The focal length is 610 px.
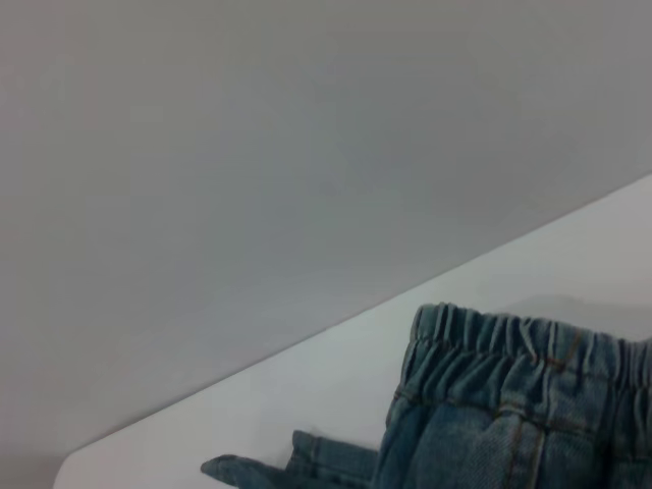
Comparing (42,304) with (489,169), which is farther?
(42,304)

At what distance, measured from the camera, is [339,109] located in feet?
0.88

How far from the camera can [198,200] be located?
1.069 ft

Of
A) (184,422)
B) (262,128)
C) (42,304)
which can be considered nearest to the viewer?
(262,128)

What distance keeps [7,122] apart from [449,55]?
0.648 feet

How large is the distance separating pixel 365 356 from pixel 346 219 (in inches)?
4.28

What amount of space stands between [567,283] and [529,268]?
2.6cm

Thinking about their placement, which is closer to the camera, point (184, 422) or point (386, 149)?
point (386, 149)

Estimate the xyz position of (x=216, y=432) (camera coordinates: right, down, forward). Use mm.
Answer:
(-94, 150, 500)

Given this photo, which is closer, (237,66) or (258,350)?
(237,66)

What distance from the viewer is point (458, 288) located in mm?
363

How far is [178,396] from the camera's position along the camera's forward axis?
22.35 inches

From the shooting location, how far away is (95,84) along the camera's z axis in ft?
0.86

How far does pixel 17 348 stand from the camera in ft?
1.61

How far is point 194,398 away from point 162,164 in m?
0.31

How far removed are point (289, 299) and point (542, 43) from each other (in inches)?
9.19

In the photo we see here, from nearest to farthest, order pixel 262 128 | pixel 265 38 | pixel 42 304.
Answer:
pixel 265 38, pixel 262 128, pixel 42 304

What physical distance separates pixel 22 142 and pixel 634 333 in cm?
29.0

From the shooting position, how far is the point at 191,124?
0.28 metres

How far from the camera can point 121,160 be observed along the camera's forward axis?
0.30 metres

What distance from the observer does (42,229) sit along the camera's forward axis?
35.2 cm

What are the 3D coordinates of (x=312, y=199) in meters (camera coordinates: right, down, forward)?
(-0.011, -0.024, 0.323)

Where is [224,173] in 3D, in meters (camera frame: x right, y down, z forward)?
(-0.054, -0.036, 0.307)
